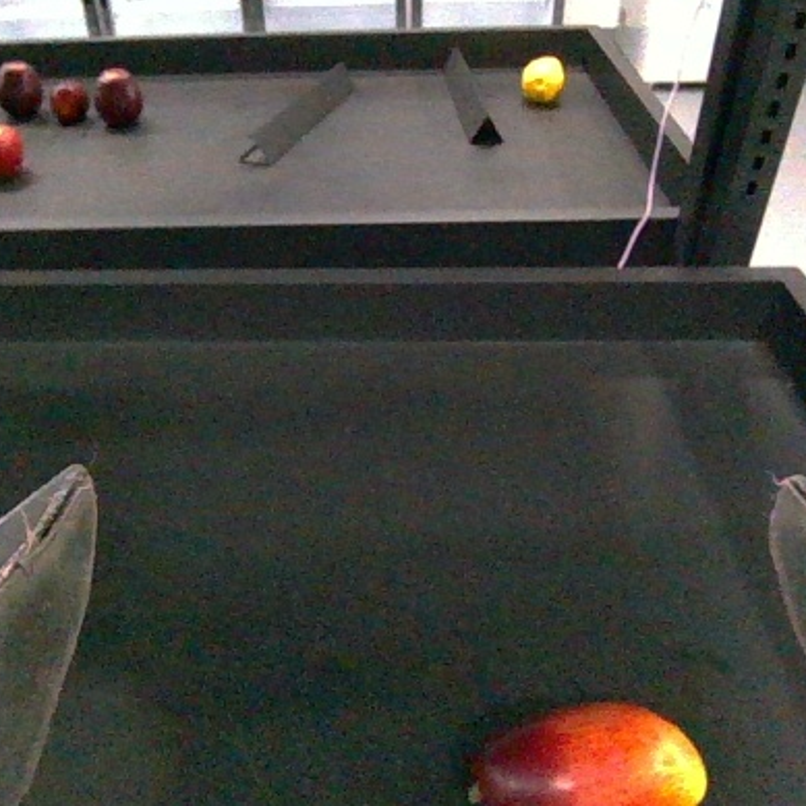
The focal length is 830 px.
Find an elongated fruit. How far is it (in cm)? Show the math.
Pixel: (606, 753)
Edges: (483, 754), (697, 754)
Apparent size = 697 - 483 = 214 px
Physical size ≈ 11.0 cm
Distance = focal length * physical size / apparent size = 830 * 11.0 / 214 = 42.7 cm
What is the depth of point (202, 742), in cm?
47.6
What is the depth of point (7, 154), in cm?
109.8
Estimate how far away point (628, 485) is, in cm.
64.4
